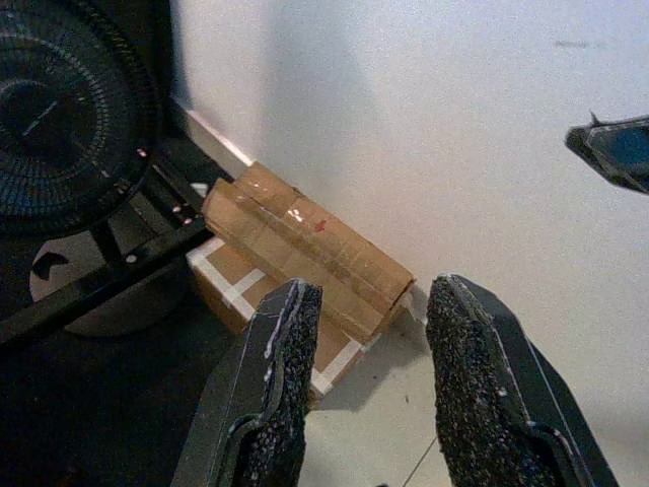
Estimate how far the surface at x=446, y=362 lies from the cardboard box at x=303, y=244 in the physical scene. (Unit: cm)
64.4
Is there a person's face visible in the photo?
No, there is not.
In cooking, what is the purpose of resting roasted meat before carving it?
Resting roasted meat helps it retain its juices when it is carved.
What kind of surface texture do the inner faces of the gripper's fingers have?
The inner faces of the gripper's fingers have a rough, speckled texture.
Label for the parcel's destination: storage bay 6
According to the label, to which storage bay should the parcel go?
The parcel should go to storage bay 6.
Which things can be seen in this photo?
Gripper fingers, cardboard packaging, a black fan, a wall and a floor.
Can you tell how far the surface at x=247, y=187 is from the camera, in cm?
75.8
